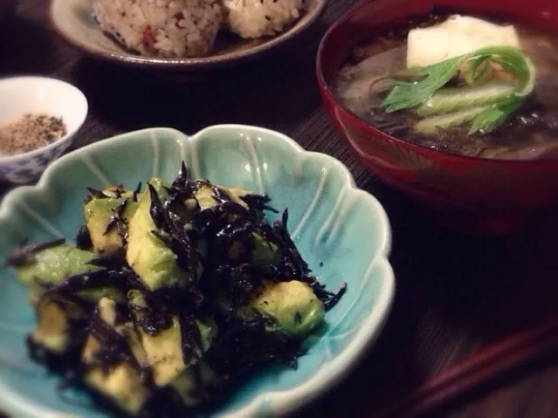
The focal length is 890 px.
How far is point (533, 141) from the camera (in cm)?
35.3
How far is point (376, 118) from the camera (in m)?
0.371
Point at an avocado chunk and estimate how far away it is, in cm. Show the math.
Location: (152, 246)
Endpoints: (141, 192), (160, 287)
Size in the image = sqrt((160 - 141)^2 + (287 - 192)^2) = 97 px
True size ≈ 3.4 cm
Depth = focal length * true size / size in the image = 890 * 3.4 / 97 = 31.2 cm
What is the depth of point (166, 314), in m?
0.311
